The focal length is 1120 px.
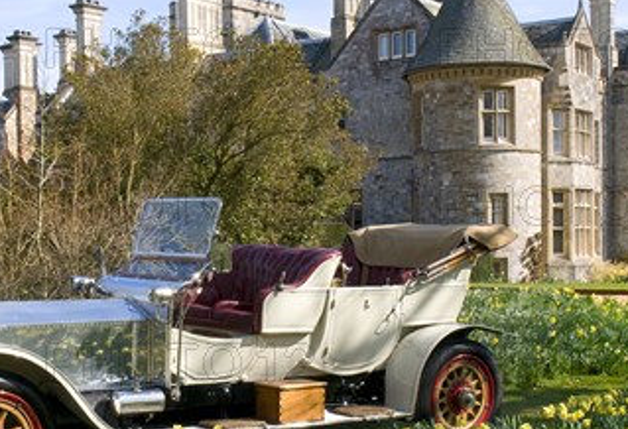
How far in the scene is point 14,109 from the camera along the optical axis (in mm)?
35648

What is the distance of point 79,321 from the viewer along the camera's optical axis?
250 inches

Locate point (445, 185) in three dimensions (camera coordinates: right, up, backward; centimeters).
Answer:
(348, 75, -3014)

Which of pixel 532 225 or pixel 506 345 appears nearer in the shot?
pixel 506 345

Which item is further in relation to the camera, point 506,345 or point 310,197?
point 310,197

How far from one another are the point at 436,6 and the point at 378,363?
26.8m

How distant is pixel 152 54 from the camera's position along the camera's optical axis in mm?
21599

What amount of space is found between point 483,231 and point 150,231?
2.34 meters

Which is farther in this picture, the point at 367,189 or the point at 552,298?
the point at 367,189

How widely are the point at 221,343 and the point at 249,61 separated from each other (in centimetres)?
1540

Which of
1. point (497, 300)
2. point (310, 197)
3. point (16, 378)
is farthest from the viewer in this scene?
point (310, 197)

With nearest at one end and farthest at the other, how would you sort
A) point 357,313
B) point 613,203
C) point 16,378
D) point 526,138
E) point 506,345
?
point 16,378 → point 357,313 → point 506,345 → point 526,138 → point 613,203

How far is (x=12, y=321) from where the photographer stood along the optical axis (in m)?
6.18

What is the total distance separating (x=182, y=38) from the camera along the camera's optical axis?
22279mm

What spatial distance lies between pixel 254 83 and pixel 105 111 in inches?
128

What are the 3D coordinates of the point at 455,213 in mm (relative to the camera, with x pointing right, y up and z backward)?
(3733, 16, -30046)

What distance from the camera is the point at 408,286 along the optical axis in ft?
25.4

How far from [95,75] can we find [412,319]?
14.1m

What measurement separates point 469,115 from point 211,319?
22986 mm

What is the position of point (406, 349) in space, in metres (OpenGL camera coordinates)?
(0.62, -0.91, -7.58)

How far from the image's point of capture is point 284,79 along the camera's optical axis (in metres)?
21.7

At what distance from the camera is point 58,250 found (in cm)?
1336

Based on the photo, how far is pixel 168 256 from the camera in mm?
7330
